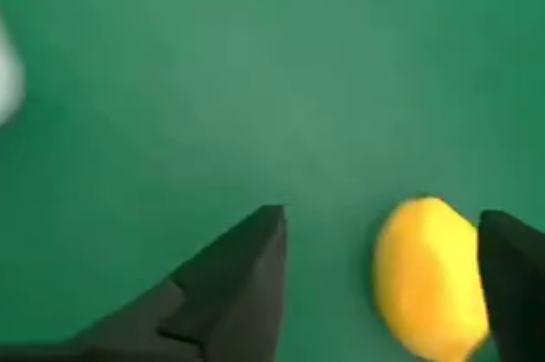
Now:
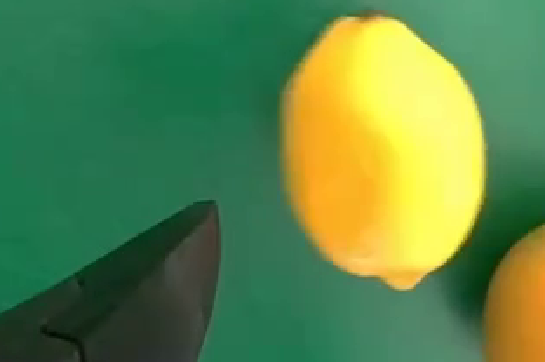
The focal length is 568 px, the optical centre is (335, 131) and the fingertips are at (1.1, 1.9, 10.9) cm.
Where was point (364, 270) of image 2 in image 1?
[430, 353]
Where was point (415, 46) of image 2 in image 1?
[451, 212]
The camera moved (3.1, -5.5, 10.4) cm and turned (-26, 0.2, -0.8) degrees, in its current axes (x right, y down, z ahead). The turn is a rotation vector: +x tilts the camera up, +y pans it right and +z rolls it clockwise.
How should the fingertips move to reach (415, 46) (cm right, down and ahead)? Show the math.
In image 1: (451, 212)
Lens distortion: small
With the camera's turn undone = (451, 212) rotated by (26, -0.2, 0.8) degrees = (454, -51)
Parallax in y = -51 - 46 = -97 px
Pixels from centre = -51 - 131 = -182 px
Depth = (focal length * move down - pixels from centre * move ahead) / parallax = (568 * (-5.5) - (-182) * 10.4) / (-97) = (-3124 - (-1892.8)) / (-97) = -1231.2 / (-97) = 12.7 cm
Right of the camera = (x - centre x) * depth / focal length = (415 - 335) * 12.7 / 568 = 1.8 cm
Down from the camera = (y - centre y) * depth / focal length = (46 - 131) * 12.7 / 568 = -1.9 cm
Offset = (right, down, depth) - fingertips = (1.8, -1.9, 12.7) - (1.1, 1.9, 10.9) = (0.7, -3.8, 1.8) cm
Between the fingers? no
